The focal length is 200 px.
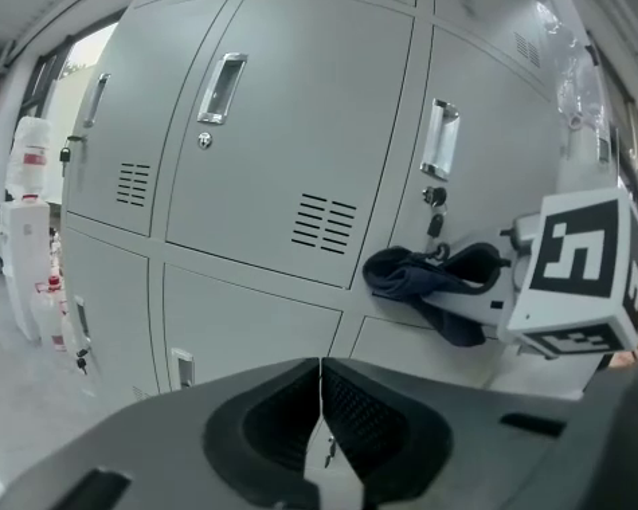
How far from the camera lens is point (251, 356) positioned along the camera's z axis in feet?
0.884

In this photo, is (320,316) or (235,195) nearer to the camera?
(235,195)

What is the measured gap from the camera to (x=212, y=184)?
22.6 cm

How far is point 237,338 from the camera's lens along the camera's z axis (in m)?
0.264

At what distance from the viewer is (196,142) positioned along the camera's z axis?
216 millimetres

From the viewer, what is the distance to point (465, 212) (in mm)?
231

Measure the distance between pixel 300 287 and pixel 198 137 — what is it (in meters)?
0.235

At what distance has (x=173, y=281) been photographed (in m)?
0.249

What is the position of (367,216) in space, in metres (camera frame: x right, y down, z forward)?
(0.057, -0.045, 0.233)

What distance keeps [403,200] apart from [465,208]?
3.57 inches

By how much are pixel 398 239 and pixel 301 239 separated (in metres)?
0.118

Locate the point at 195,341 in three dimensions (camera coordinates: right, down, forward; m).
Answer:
(-0.188, 0.133, 0.267)

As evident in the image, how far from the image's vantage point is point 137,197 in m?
0.228

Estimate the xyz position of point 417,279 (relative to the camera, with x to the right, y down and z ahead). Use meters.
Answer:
(0.095, 0.024, 0.184)

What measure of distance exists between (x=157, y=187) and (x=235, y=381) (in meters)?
0.283

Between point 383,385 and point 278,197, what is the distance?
212mm

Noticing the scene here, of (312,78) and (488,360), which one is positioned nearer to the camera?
(312,78)

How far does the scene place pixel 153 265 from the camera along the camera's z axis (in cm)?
24.5

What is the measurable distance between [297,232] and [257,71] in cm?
21.7

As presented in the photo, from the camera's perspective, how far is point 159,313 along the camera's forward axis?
25.9 centimetres

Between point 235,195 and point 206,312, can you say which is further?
point 206,312
